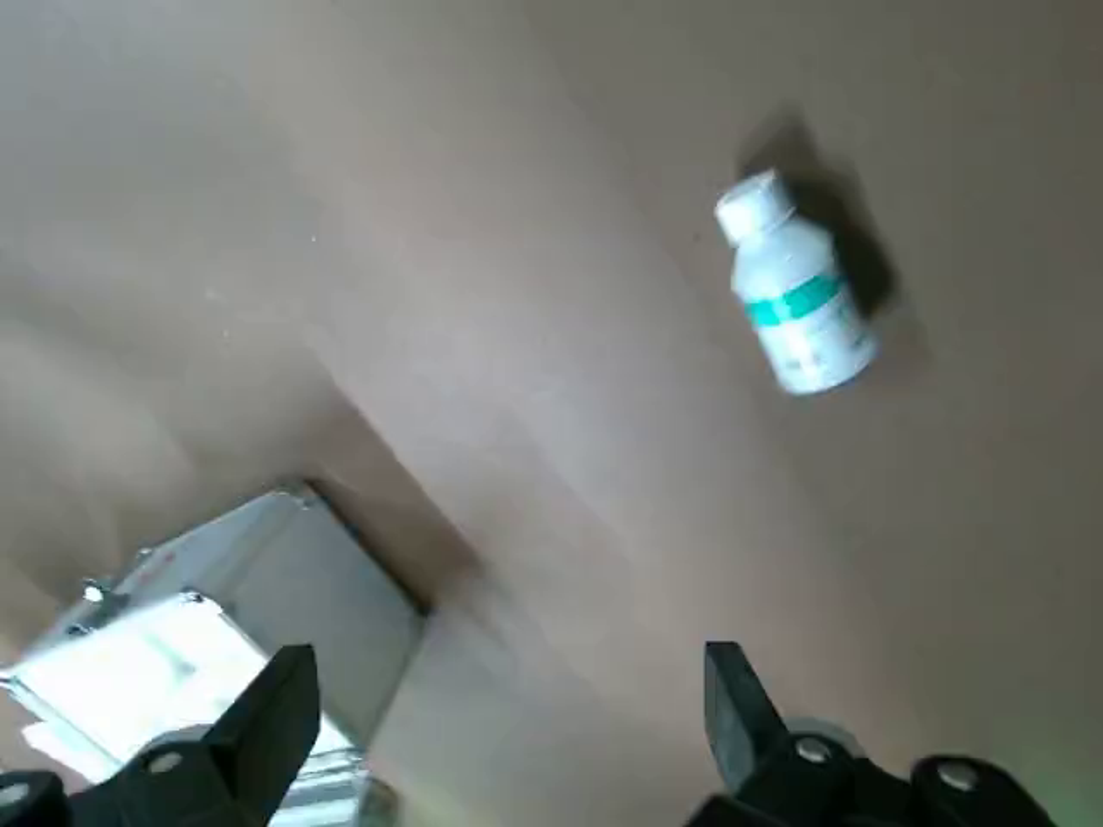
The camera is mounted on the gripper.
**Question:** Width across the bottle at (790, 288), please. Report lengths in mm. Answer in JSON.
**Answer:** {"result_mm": 43}

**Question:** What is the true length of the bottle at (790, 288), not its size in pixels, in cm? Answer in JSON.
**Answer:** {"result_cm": 10.4}

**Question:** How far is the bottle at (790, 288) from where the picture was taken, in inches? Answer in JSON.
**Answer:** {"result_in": 11.7}

